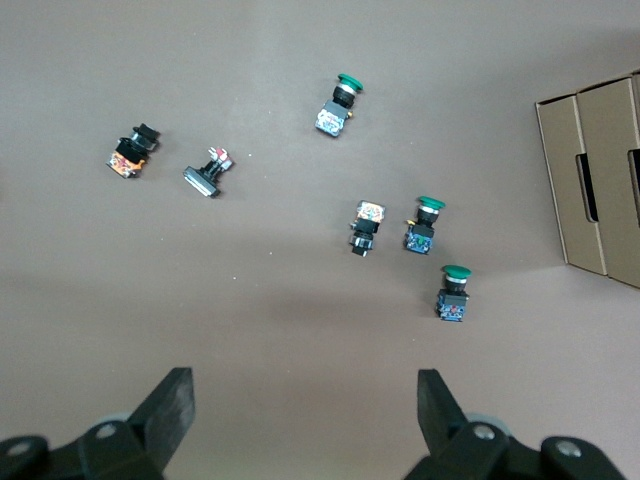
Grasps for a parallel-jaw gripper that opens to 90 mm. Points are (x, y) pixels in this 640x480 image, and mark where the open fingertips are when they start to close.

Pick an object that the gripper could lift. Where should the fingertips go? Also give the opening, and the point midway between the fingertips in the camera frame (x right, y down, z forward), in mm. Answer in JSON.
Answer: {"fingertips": [[181, 179], [241, 162]], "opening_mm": 90, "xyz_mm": [-158, -100, 549]}

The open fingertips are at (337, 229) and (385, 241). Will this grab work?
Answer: Yes

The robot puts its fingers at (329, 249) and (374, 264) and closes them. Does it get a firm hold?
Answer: No

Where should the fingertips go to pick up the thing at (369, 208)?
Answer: [[354, 257], [376, 199]]

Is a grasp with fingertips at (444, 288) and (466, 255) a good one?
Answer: No

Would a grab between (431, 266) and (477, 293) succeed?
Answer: Yes

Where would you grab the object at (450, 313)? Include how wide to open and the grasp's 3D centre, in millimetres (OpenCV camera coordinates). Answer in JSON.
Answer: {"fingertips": [[432, 290], [470, 293]], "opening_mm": 58, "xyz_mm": [192, 75, 576]}

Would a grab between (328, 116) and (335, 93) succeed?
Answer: No

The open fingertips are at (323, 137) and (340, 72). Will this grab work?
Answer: Yes

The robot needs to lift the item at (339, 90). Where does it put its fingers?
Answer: [[321, 97], [358, 118]]

